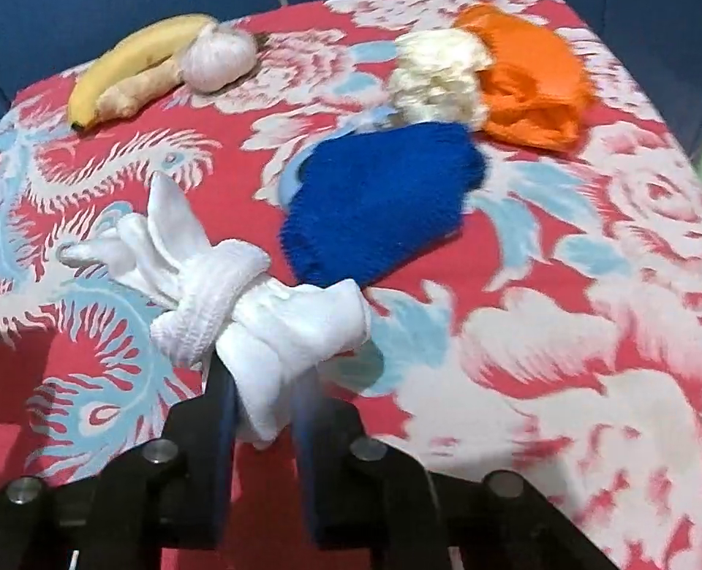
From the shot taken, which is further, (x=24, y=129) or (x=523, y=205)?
(x=24, y=129)

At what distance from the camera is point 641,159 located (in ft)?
0.624

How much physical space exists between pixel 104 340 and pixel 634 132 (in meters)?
0.287

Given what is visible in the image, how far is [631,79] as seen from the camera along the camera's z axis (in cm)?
22.8

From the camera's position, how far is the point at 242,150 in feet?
0.752

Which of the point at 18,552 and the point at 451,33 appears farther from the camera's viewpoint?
the point at 451,33

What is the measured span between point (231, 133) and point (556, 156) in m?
0.178

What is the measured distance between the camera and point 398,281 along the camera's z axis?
17.2 centimetres

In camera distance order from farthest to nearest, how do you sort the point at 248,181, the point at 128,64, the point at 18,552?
the point at 128,64
the point at 248,181
the point at 18,552

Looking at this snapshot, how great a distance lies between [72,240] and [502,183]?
8.80 inches

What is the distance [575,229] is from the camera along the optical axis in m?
0.174

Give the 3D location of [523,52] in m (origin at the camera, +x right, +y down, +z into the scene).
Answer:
(0.093, -0.113, 0.193)

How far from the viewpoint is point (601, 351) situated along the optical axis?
145 mm

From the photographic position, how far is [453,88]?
18.2cm

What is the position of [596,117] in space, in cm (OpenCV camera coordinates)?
(14.1, -8.7, 21.1)

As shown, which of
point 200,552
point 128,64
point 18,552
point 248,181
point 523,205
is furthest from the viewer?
point 128,64

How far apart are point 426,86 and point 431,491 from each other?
0.548 feet

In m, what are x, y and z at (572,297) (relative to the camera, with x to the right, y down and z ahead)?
(0.086, 0.006, 0.158)

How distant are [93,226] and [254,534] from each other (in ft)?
0.598

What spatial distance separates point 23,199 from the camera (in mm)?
245

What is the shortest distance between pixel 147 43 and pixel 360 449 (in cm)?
34.1

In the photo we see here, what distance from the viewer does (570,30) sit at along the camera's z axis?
0.267 m

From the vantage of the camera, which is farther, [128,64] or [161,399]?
[128,64]
